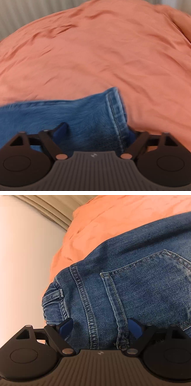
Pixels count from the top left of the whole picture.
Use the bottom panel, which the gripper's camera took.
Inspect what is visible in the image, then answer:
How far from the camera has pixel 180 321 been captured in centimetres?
9.9

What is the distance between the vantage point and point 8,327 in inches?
19.57

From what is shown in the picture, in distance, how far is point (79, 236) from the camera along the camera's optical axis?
35.9 cm

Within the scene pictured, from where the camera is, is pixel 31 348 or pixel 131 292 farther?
pixel 131 292

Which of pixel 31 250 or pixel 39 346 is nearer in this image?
pixel 39 346

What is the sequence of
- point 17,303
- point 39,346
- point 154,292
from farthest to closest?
point 17,303
point 154,292
point 39,346

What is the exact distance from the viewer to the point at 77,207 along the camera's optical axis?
1.19 metres

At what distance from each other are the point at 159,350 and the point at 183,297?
0.313 feet

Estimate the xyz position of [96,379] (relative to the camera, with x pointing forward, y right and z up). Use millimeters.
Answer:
(38, 0, -42)

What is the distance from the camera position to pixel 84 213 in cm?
53.6

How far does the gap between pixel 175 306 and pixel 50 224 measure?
5.589 ft

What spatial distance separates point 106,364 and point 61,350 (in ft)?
0.10

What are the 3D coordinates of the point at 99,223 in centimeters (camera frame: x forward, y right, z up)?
(31.7, 1.2, 22.6)

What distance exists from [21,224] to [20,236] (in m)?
0.22

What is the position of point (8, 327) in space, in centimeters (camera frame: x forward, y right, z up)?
(49.6, -55.2, -22.5)

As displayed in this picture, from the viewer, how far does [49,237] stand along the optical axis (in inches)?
45.75

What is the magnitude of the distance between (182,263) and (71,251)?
326 millimetres

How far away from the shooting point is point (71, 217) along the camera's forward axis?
1.32m

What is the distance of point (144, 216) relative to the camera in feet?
0.68

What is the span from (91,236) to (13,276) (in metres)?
0.70

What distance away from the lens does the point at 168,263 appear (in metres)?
0.14

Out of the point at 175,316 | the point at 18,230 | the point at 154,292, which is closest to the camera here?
the point at 175,316

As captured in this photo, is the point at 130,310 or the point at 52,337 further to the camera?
the point at 130,310
